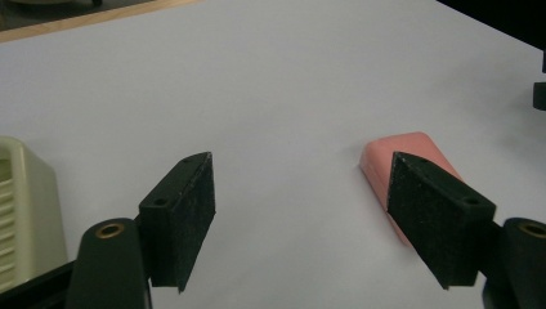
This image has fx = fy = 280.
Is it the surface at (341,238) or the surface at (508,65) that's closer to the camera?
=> the surface at (341,238)
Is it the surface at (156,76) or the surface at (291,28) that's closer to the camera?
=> the surface at (156,76)
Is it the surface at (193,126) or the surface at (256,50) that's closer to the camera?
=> the surface at (193,126)
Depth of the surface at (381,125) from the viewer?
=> approximately 25 centimetres
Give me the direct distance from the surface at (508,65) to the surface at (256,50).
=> approximately 30 centimetres
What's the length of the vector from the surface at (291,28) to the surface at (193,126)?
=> approximately 19 centimetres
